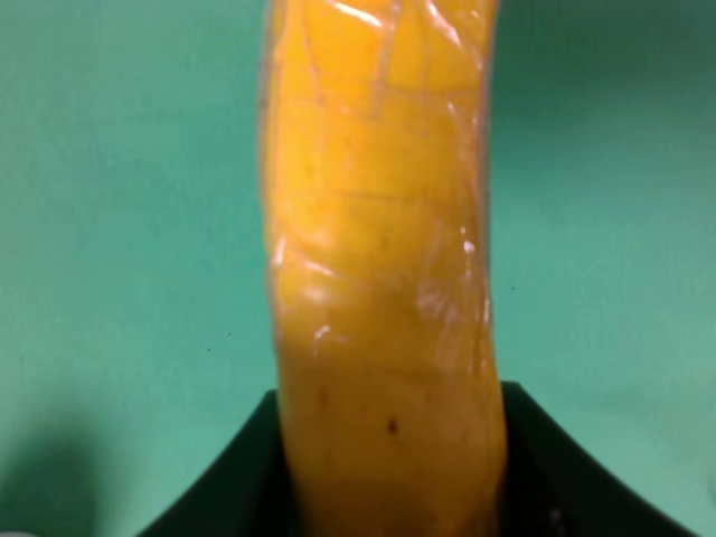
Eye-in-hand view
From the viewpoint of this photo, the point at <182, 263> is 298 millimetres away.
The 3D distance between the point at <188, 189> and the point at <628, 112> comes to 188 millimetres.
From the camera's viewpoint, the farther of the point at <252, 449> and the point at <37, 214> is the point at <37, 214>.
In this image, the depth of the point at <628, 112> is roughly 285 millimetres.
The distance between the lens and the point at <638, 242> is 289 millimetres.
